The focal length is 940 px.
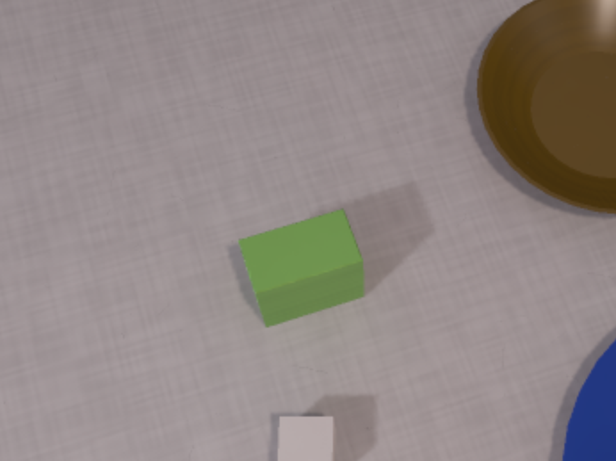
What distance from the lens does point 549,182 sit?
1.861ft

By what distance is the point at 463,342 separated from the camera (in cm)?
54.3

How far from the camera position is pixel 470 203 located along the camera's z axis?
1.921 ft

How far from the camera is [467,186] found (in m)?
0.59

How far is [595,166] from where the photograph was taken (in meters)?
0.59

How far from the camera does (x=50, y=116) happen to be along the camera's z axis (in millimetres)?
633

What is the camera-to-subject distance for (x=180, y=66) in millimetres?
645
